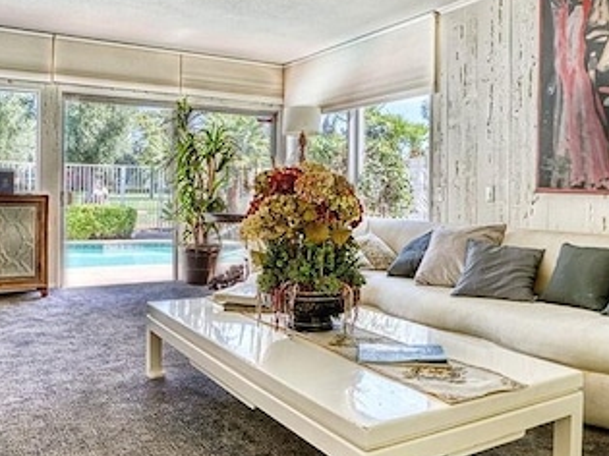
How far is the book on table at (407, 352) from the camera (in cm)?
218.4
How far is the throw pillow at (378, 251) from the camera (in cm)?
455.5
